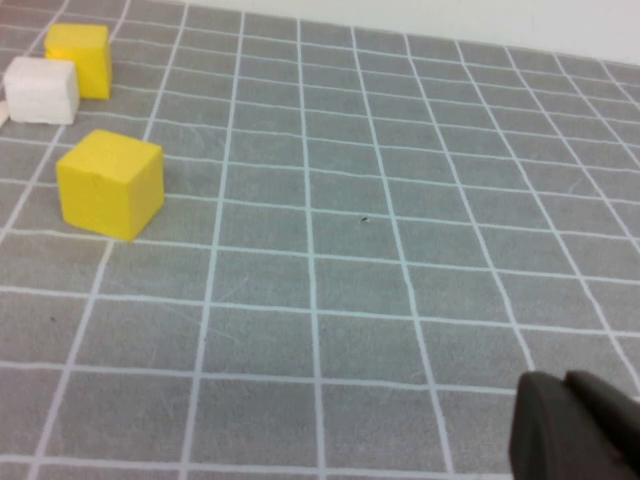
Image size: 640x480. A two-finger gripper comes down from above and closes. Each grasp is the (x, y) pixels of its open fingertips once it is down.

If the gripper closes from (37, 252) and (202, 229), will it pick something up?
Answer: No

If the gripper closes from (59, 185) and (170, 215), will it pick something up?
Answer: Yes

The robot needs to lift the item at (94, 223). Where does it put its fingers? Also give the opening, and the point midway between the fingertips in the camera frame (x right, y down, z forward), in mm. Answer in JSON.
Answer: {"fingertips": [[32, 204], [186, 189]], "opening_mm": 73, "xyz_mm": [-102, -29, 305]}

